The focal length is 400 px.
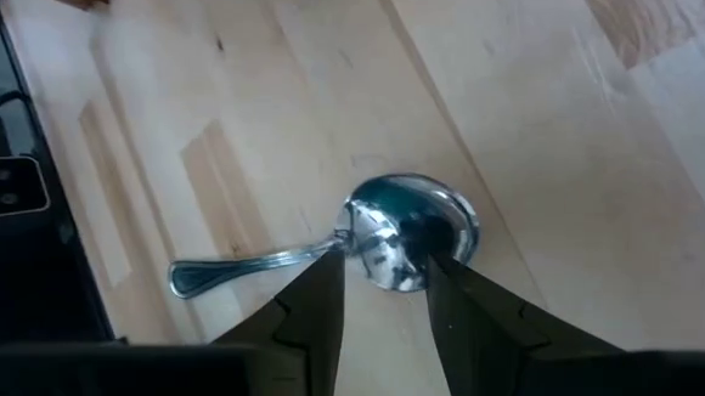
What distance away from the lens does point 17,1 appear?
289 millimetres

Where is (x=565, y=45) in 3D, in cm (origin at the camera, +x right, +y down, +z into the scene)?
(5.6, -4.0, 10.4)

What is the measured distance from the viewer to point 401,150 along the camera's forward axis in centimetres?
13.4

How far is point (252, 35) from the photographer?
0.541 feet

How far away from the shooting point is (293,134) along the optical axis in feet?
0.522

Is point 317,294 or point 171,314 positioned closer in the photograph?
point 317,294

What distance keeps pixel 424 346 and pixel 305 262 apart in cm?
5.8

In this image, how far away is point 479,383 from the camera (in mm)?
72

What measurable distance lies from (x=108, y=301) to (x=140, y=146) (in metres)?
0.122

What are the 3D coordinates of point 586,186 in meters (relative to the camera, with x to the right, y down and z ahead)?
(0.063, -0.003, 0.106)

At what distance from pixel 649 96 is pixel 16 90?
40.3 cm

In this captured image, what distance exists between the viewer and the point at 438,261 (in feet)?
0.313

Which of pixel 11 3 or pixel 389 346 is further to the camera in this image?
pixel 11 3

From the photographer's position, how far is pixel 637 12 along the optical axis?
95mm

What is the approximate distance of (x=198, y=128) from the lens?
0.192 meters

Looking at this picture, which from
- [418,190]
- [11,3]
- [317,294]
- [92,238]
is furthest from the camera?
[11,3]

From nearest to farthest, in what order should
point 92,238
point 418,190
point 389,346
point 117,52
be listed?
1. point 418,190
2. point 389,346
3. point 117,52
4. point 92,238

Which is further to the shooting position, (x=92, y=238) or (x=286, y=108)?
(x=92, y=238)

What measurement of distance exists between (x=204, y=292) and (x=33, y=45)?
0.777ft

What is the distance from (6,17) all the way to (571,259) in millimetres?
413

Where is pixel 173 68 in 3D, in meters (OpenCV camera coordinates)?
(-0.090, -0.065, 0.197)

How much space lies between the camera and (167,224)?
0.714 ft

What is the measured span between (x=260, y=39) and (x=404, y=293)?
0.382 ft
